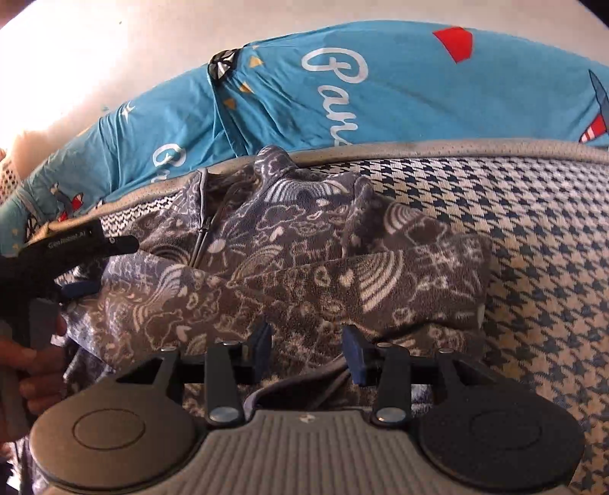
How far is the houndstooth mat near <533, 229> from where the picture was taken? 8.3 in
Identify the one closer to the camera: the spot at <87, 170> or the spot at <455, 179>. the spot at <455, 179>
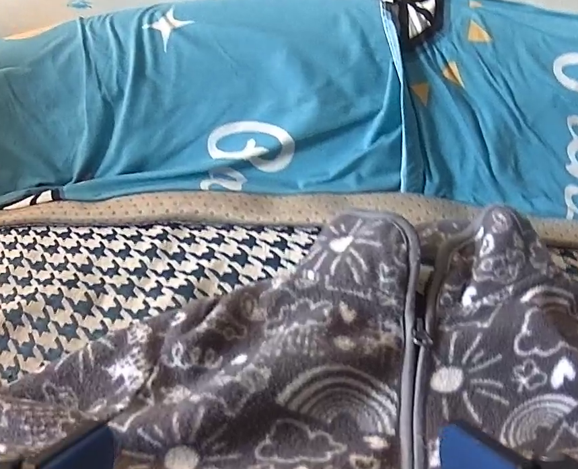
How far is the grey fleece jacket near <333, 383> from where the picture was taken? 9.7 in
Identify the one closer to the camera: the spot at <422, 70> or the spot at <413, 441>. the spot at <413, 441>
